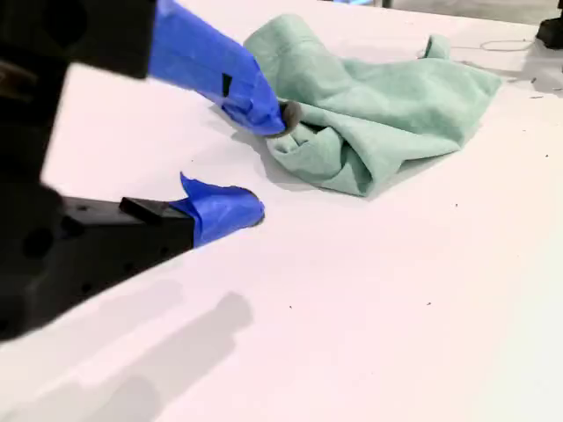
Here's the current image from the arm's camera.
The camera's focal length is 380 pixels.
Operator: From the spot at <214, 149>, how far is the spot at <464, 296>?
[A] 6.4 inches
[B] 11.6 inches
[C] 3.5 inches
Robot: A
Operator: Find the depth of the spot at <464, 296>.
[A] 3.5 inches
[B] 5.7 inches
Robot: B
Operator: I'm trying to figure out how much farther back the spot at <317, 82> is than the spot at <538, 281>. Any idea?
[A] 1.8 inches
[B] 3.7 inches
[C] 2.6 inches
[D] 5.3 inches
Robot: C
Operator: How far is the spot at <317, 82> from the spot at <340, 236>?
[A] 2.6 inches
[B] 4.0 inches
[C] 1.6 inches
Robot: B
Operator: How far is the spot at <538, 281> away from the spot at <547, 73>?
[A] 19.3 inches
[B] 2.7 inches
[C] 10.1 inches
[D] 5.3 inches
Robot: C
